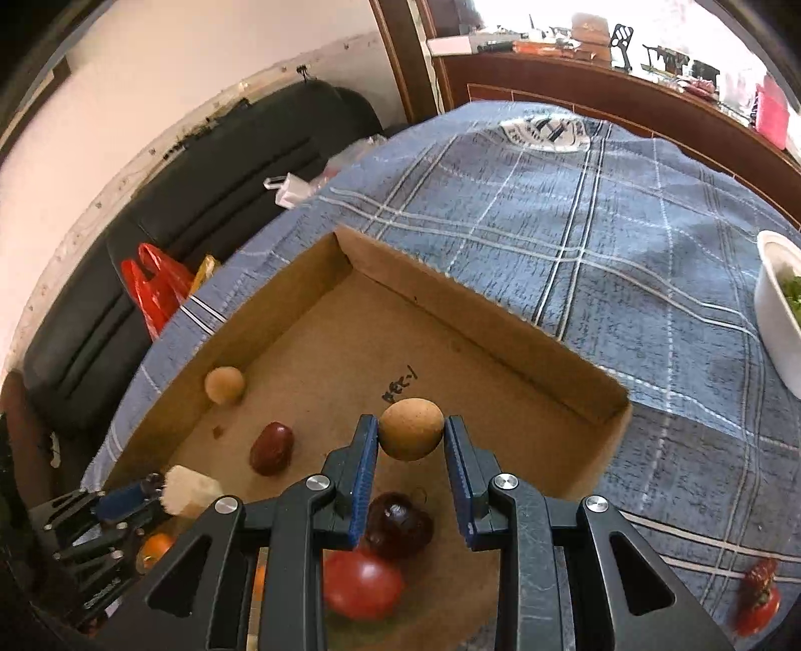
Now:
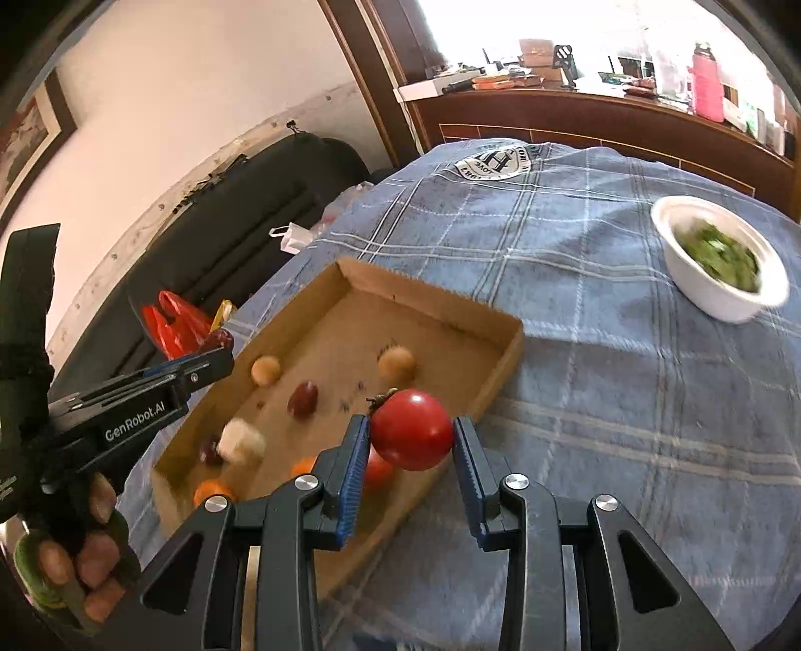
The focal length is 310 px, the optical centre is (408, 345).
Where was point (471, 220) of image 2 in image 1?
[523, 196]
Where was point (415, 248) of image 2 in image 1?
[446, 223]
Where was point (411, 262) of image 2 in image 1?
[441, 243]
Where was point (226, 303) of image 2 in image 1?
[209, 259]
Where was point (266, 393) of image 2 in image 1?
[226, 416]
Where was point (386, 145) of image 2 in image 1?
[403, 101]
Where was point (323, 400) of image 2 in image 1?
[301, 448]
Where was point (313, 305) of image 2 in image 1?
[295, 293]
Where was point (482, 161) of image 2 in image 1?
[533, 126]
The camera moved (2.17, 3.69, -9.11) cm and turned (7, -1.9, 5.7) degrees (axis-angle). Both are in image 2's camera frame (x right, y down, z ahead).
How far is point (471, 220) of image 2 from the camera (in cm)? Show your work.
In image 1: (523, 196)
Lens distortion: too large to triangulate
Estimated depth ≈ 33.5 cm
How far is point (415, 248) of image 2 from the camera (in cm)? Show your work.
In image 1: (446, 223)
Lens distortion: small
Without the rotation = (446, 223) rotated by (-7, 1.9, -5.7) degrees = (445, 261)
Disparity in x = 445 - 415 = 30 px
Pixels from centre = 445 - 408 = 37 px
Depth = (focal length · move right - pixels from centre · move ahead) / disparity = (310 · 2.17 - 37 · (-9.11)) / 30 = (672.7 - (-337.07)) / 30 = 1009.77 / 30 = 33.7 cm
